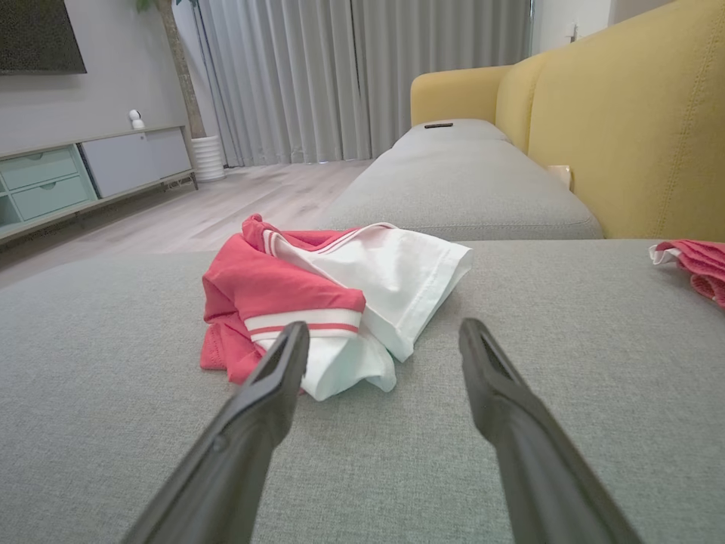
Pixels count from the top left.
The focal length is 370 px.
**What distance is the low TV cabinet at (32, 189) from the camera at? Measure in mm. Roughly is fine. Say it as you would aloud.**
one thousand nine hundred twenty-nine millimetres

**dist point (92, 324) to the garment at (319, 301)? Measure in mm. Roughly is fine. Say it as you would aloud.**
two hundred seventy millimetres

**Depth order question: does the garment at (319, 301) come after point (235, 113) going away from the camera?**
no

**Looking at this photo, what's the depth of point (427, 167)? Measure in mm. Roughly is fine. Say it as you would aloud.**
one thousand seven millimetres

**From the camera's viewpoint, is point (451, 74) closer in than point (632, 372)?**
no

